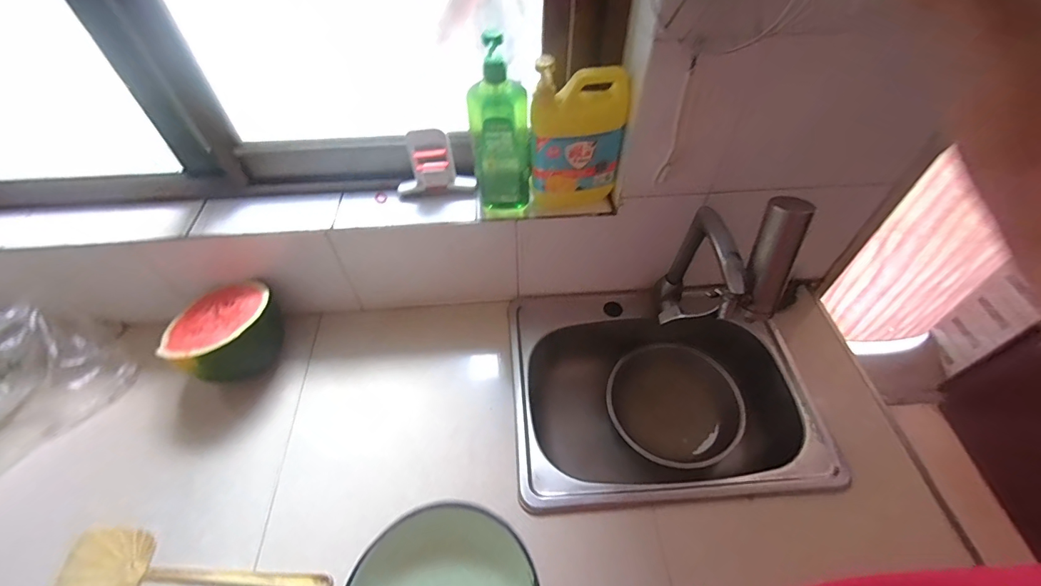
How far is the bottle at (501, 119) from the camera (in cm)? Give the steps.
Opposite edges: (493, 29), (504, 210)
True span ≈ 28.1 cm
Span in pixels = √((504 - 493)² + (210 - 29)²) = 181 px
Focal length ≈ 440 px
Distance from the camera = focal length × true span / span in pixels = 440 × 28.1 / 181 = 68.3 cm
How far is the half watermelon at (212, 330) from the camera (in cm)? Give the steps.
Opposite edges: (160, 339), (284, 339)
True span ≈ 22.3 cm
Span in pixels = 284 - 160 = 124 px
Distance from the camera = focal length × true span / span in pixels = 440 × 22.3 / 124 = 79.1 cm
